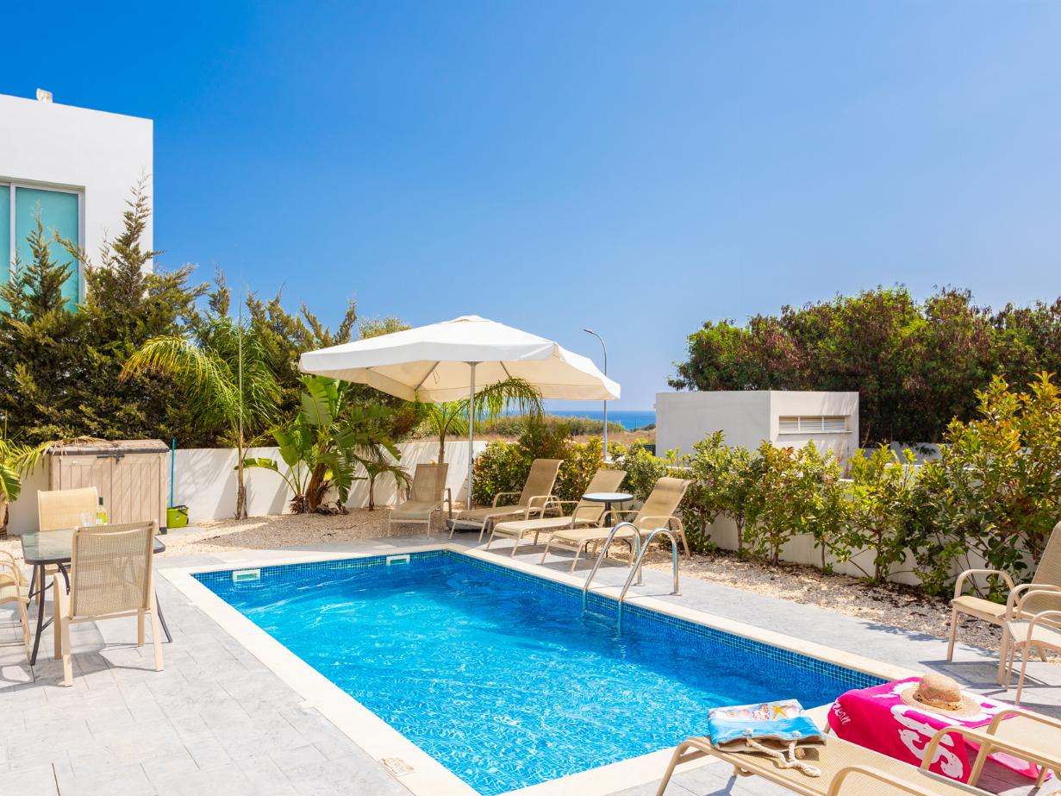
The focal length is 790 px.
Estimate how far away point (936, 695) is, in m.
3.94
